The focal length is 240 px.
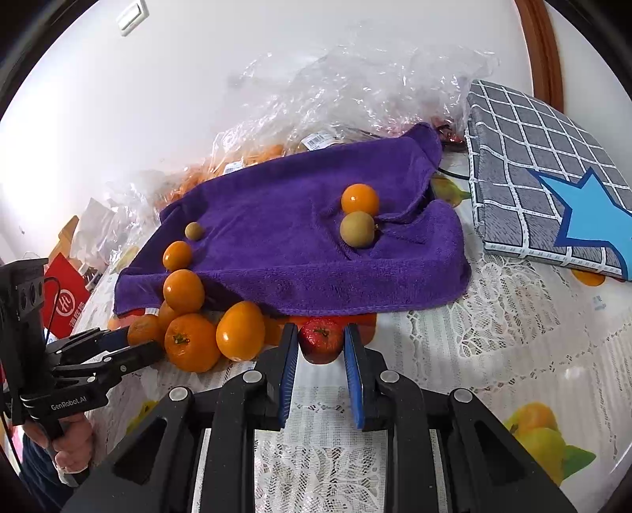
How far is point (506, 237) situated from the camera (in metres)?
0.130

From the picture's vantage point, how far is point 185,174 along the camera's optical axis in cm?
41.2

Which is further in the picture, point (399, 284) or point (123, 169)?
point (123, 169)

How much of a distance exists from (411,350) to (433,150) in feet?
0.735

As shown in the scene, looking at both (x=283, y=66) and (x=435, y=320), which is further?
(x=283, y=66)

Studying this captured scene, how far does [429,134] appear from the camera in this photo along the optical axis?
23.1cm

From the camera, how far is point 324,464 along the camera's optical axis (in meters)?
0.094

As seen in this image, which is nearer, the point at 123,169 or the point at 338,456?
the point at 338,456

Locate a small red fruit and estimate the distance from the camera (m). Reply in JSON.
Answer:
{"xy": [321, 340], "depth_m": 0.109}

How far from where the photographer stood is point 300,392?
0.127 m

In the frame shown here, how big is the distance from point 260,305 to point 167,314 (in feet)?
0.265

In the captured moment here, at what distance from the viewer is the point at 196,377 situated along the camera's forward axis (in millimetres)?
150

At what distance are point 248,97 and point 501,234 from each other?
435 millimetres

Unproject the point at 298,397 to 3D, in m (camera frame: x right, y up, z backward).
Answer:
(-0.013, -0.074, -0.125)

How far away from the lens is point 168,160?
47.4cm

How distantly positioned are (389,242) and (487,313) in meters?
0.089

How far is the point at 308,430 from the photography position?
0.359ft

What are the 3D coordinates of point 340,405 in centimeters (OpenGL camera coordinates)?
(1.0, -7.3, -11.5)
